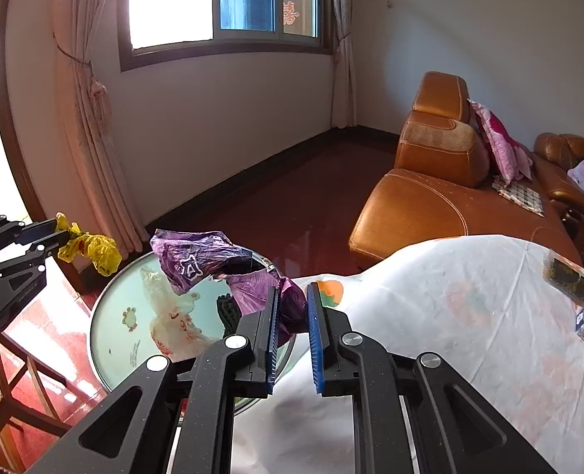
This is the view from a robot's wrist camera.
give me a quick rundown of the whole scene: It's a living room seen from a gripper camera, with black jaws at the bottom over a table covered in white. A round container on the left holds some crumpled plastic, and another black gripper at the left edge has something yellow in it. Behind that there's brown leather seating, a window and pinkish curtains.
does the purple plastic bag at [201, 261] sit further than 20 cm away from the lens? No
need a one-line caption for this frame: Two robot grippers handle crumpled purple and yellow plastic around a round bin in a living room.
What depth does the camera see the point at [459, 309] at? 20.9 cm
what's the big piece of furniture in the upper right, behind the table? a brown leather sofa
